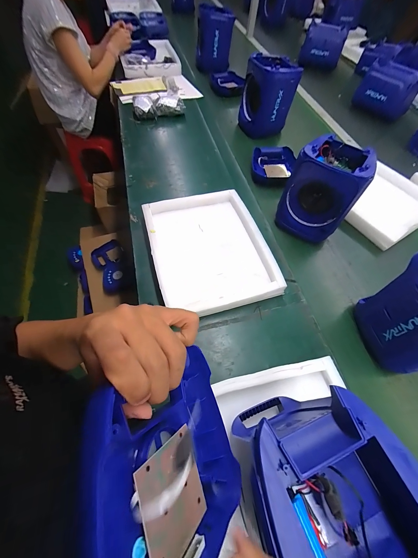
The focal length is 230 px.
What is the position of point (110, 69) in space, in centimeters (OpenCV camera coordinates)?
(-48.9, -103.5, 112.4)

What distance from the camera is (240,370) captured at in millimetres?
480

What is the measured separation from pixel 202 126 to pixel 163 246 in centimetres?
72.1

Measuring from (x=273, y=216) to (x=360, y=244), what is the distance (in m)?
0.280

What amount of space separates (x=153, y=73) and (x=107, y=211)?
73.6 cm

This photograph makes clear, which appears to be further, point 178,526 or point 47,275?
point 47,275

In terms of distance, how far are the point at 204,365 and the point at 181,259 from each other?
1.091 ft

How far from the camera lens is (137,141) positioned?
2.832ft

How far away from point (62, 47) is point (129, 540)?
1597 millimetres

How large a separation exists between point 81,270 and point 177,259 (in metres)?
1.042

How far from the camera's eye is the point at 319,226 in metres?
0.630

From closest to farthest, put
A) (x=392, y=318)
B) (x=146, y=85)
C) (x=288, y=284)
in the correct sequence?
(x=392, y=318) < (x=288, y=284) < (x=146, y=85)

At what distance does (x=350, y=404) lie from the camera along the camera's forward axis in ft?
0.810

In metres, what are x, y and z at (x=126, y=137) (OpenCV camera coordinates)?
(-0.321, -0.553, 0.889)

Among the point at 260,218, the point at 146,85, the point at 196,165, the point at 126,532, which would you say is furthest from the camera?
the point at 146,85

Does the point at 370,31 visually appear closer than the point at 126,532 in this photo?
No

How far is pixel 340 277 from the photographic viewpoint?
24.68 inches

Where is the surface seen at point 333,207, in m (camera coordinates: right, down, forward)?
(0.327, -0.188, 0.596)

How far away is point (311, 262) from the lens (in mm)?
669

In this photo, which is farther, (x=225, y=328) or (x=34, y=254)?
(x=34, y=254)

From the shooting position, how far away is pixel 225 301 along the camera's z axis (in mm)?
507

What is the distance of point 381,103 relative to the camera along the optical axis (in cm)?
109.7

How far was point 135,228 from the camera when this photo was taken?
65.1cm
